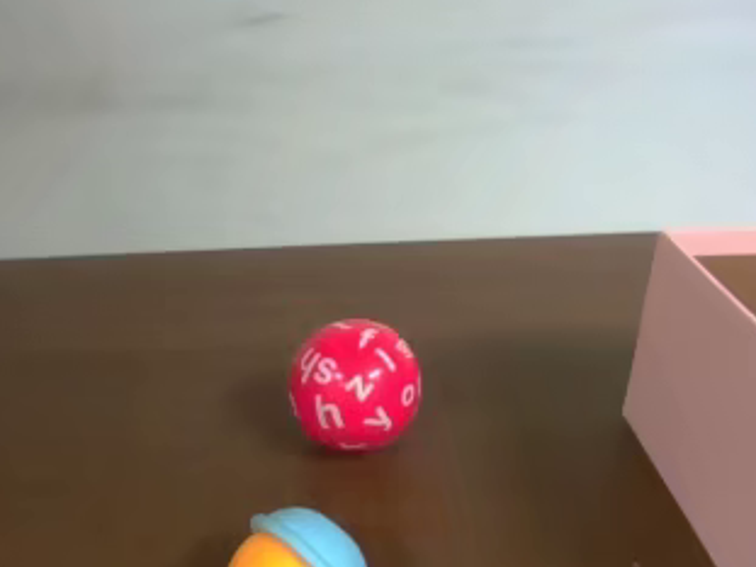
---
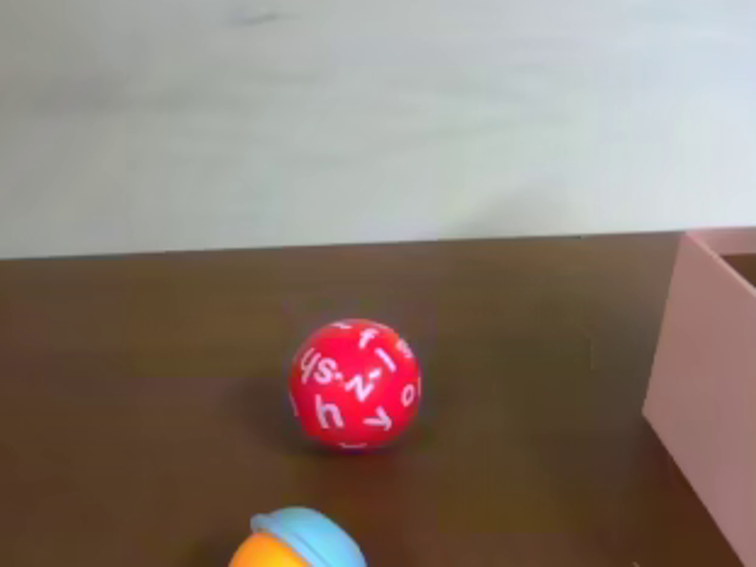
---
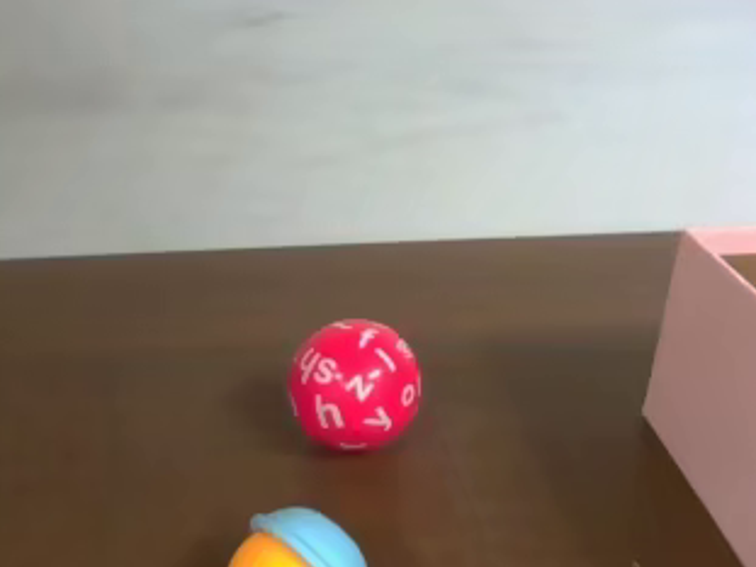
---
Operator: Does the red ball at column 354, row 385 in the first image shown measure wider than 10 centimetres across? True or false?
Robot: False.
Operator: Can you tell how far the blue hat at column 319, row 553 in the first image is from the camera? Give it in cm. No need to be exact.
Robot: I'd estimate 28 centimetres.
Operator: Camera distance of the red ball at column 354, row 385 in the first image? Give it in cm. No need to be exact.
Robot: Looks like 37 centimetres.
